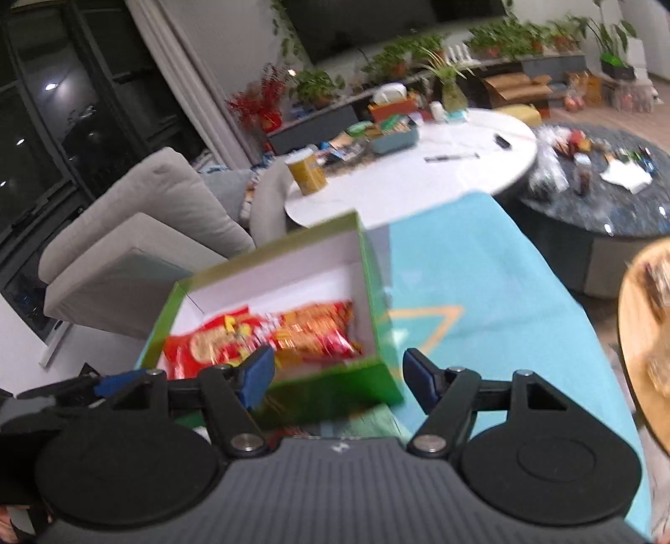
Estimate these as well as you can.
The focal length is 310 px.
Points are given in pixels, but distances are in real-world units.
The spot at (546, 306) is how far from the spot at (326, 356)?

19.8 cm

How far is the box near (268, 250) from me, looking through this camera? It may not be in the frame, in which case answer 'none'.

37.6 cm

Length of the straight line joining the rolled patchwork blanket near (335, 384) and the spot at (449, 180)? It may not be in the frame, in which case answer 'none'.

none

